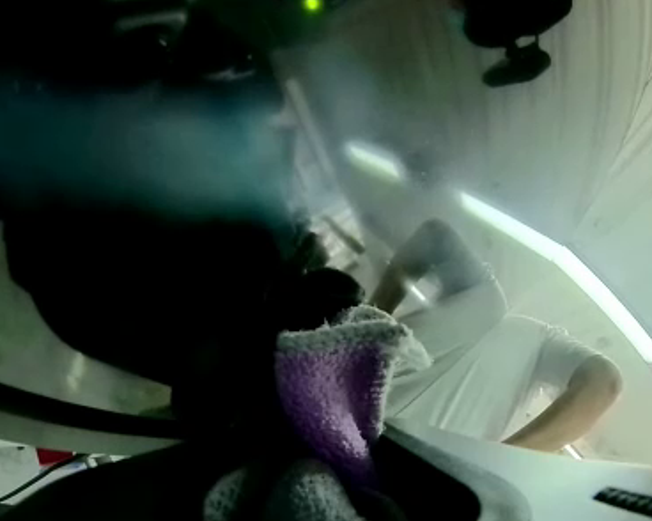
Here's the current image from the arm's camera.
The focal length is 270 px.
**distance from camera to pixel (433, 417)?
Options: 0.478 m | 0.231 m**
0.478 m

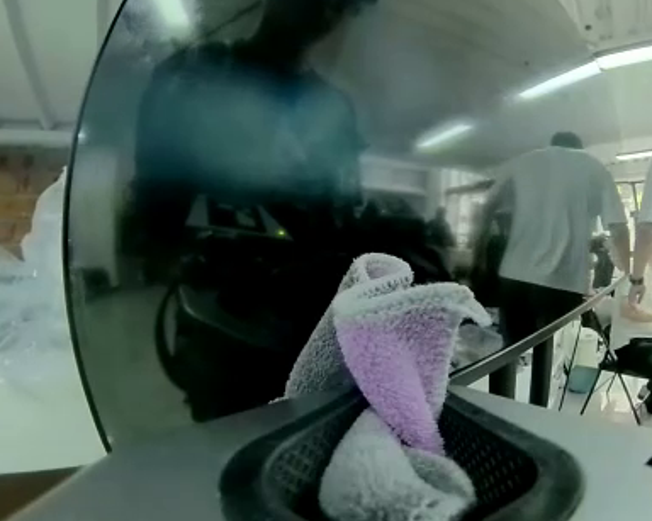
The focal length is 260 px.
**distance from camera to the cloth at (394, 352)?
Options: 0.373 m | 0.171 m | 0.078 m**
0.078 m

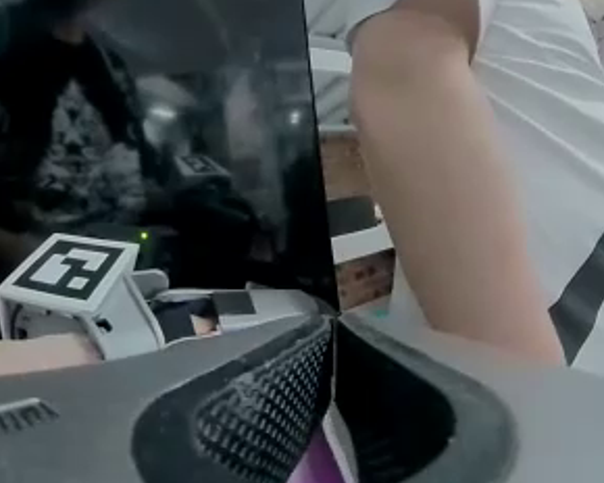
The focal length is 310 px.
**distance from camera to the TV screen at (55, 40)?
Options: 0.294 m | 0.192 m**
0.192 m

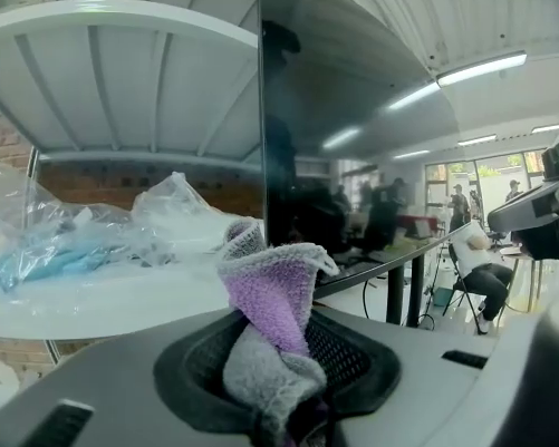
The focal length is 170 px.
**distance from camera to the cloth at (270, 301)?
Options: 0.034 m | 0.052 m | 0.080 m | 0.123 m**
0.080 m

